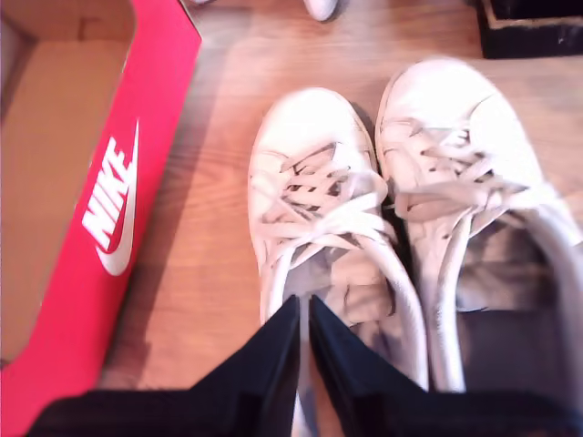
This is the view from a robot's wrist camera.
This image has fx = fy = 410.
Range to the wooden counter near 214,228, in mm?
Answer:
335 millimeters.
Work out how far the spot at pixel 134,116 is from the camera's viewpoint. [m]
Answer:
Looks like 0.284 meters.
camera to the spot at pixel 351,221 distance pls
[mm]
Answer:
Depth: 221 millimeters.
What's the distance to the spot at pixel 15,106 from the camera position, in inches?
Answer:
16.0 inches.
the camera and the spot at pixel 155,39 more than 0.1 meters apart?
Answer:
Yes.
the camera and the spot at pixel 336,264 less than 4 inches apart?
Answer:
No.
